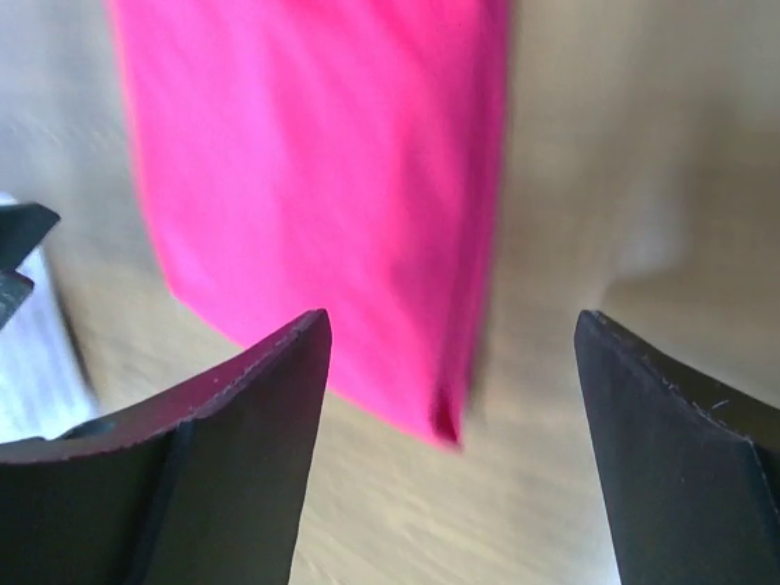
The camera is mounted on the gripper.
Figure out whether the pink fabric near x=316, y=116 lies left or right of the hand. Left.
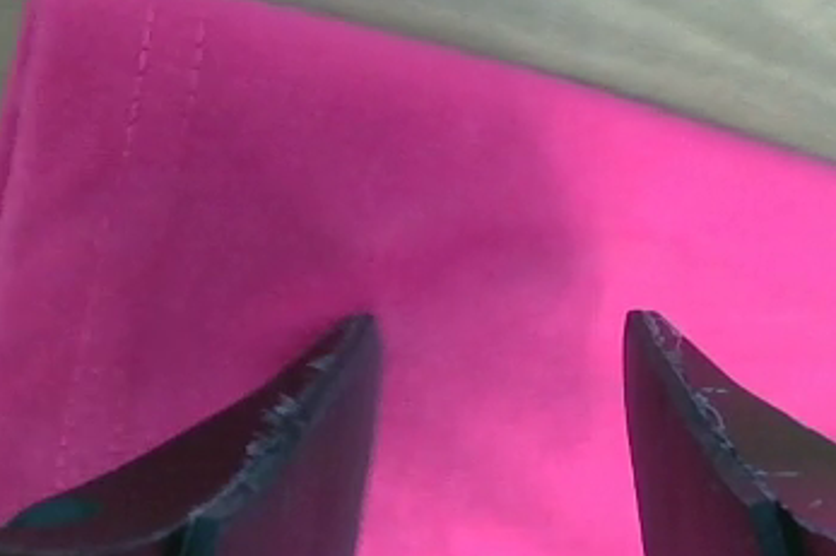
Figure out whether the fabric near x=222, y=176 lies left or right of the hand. Left.
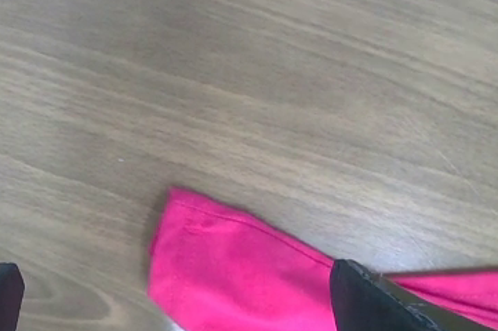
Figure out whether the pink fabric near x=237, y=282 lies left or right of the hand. Right.
